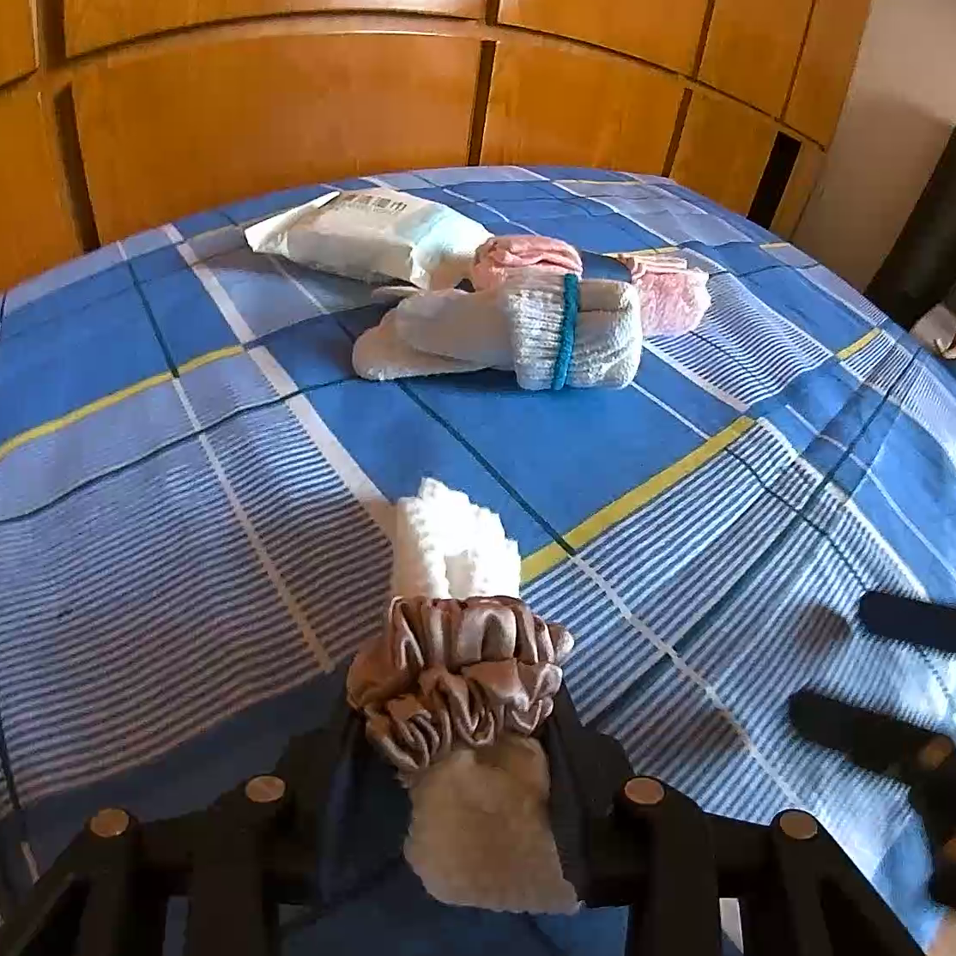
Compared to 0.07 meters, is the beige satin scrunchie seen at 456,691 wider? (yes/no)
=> No.
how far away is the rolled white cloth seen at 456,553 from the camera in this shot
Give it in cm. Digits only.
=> 12.8
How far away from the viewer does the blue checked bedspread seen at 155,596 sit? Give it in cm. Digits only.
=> 13.5
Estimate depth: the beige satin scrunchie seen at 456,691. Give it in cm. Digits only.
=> 9.2
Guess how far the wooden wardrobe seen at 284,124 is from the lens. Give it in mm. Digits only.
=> 315
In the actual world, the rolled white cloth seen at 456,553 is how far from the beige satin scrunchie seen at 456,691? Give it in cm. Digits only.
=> 4.4
